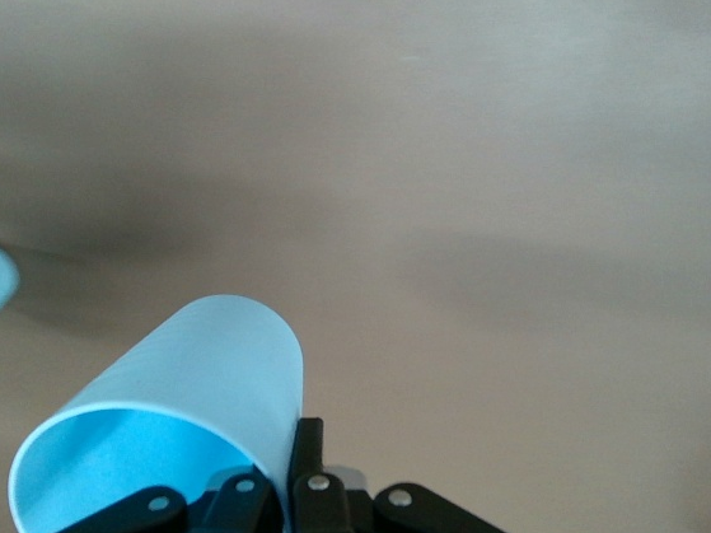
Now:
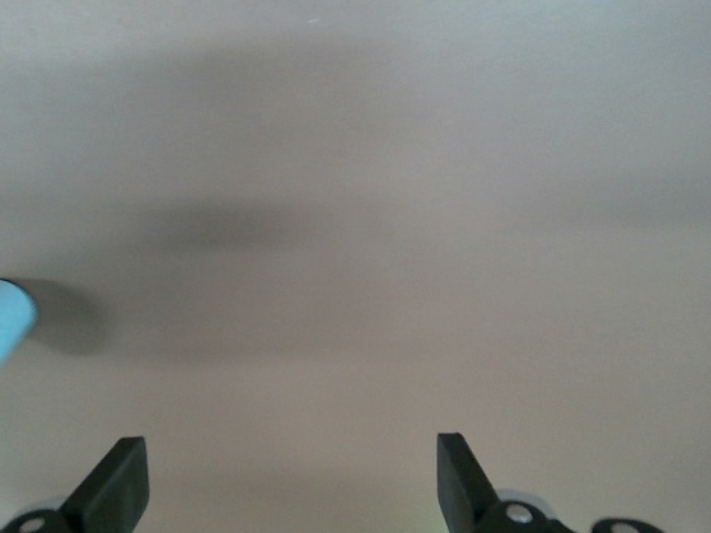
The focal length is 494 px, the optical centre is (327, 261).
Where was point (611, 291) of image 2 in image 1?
[608, 376]
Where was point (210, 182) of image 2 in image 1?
[250, 190]
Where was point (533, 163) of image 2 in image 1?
[573, 244]
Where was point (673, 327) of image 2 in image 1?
[653, 419]
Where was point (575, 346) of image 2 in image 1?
[562, 420]
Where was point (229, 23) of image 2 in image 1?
[317, 36]
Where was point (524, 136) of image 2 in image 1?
[572, 217]
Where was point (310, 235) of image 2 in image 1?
[339, 266]
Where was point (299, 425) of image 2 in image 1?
hidden
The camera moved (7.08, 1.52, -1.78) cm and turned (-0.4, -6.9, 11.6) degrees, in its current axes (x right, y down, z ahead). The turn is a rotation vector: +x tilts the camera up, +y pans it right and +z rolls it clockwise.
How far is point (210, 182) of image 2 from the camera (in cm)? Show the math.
In image 1: (250, 190)
Lens distortion: small
Without the rotation = (250, 190) rotated by (0.4, 6.9, -11.6) degrees = (297, 198)
Disparity in x = 297 - 210 = 87 px
Pixels from centre = 297 - 327 = -30 px
Depth = (focal length × move right - pixels from centre × move ahead) / disparity = (494 × 7.08 - (-30) × (-1.78)) / 87 = (3497.52 - 53.4) / 87 = 3444.12 / 87 = 39.6 cm
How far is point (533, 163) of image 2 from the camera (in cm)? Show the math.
In image 1: (573, 244)
Lens distortion: small
Without the rotation = (573, 244) rotated by (0.4, 6.9, -11.6) degrees = (642, 180)
Disparity in x = 642 - 533 = 109 px
Pixels from centre = 642 - 327 = 315 px
Depth = (focal length × move right - pixels from centre × move ahead) / disparity = (494 × 7.08 - 315 × (-1.78)) / 109 = (3497.52 - (-560.7)) / 109 = 4058.22 / 109 = 37.2 cm
